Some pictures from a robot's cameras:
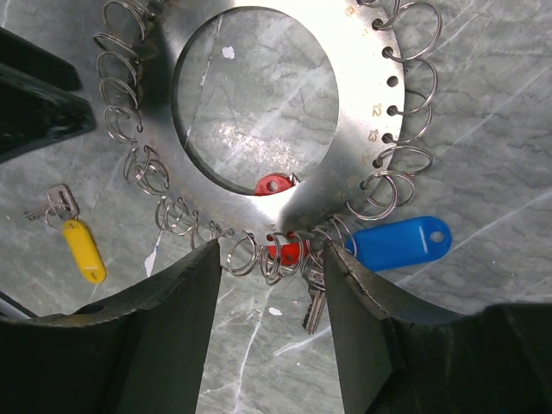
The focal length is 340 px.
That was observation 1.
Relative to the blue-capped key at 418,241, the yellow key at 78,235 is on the left in the image.
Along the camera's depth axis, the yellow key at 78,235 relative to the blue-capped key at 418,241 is farther.
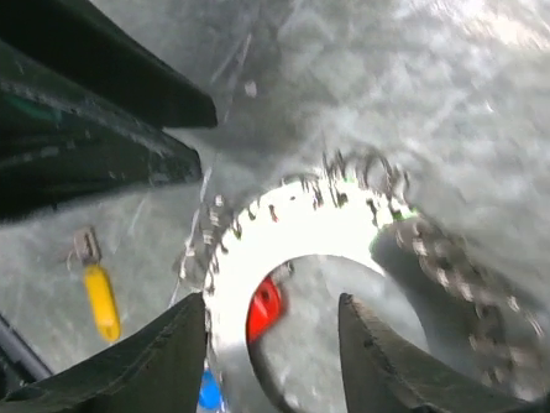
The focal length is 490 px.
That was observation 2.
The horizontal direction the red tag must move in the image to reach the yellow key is left.
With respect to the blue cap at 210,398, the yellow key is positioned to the left in the frame.
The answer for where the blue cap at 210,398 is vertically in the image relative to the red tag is down.
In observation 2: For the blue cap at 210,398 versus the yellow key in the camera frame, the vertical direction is down.
